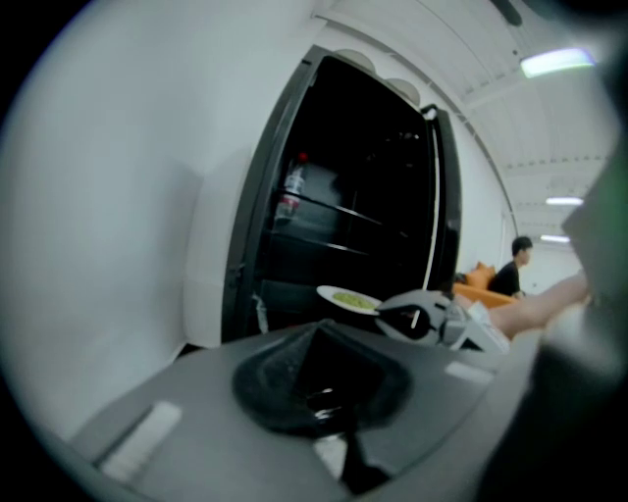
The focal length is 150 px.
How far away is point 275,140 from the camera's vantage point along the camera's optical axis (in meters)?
0.165

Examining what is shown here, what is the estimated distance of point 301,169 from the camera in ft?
1.448

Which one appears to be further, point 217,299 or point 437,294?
point 217,299

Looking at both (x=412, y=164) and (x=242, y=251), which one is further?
(x=412, y=164)

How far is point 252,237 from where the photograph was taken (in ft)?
0.550

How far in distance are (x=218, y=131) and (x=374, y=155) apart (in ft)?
1.945

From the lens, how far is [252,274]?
171 millimetres

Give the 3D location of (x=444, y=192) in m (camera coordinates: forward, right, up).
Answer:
(0.241, 0.271, 0.124)

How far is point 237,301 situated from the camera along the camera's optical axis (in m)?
0.166

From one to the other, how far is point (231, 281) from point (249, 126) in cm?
65.8

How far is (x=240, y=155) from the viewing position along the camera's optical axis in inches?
18.78

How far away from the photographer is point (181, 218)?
14.72 inches

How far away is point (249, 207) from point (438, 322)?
26.1 cm

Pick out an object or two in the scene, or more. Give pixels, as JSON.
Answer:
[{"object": "plate", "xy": [348, 297]}, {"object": "seated person", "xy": [510, 270]}]

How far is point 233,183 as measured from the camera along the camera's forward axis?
1.567ft

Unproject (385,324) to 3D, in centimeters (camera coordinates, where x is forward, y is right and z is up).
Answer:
(19.7, 10.3, -10.9)

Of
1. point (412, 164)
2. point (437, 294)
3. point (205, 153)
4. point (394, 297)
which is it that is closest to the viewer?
point (437, 294)

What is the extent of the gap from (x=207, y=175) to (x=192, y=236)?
23.2 centimetres
